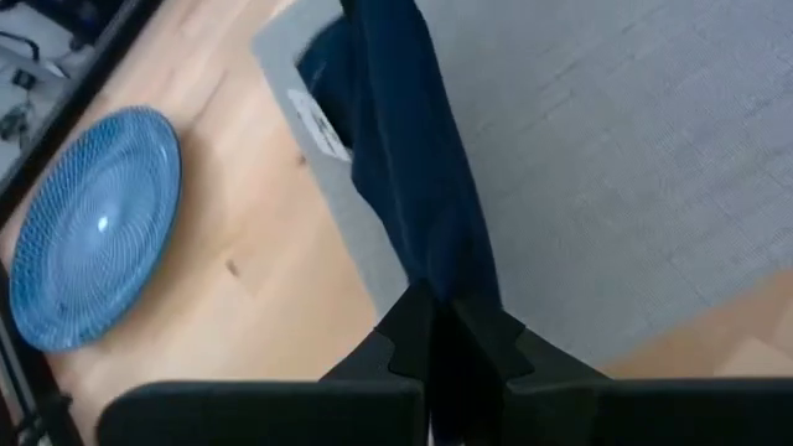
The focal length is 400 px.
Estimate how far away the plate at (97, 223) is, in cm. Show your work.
True size ≈ 22.2 cm
Edges: (42, 350), (150, 108)
Apparent size = √((150 − 42)² + (350 − 108)²) = 265 px
Depth = focal length × true size ÷ apparent size = 400 × 22.2 ÷ 265 = 33.5 cm
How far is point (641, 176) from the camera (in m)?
0.201
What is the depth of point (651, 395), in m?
0.034
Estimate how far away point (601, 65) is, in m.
0.226
